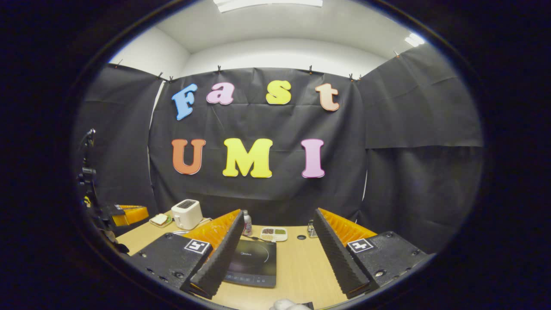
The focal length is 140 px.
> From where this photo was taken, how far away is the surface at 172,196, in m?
0.890 meters.
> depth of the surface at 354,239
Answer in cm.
7.6 centimeters.
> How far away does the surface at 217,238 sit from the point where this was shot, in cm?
8.6 centimeters.
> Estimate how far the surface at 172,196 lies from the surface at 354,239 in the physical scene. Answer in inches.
50.7 inches.
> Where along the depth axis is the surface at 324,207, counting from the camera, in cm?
90.1 centimeters.
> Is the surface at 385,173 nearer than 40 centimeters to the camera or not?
No.
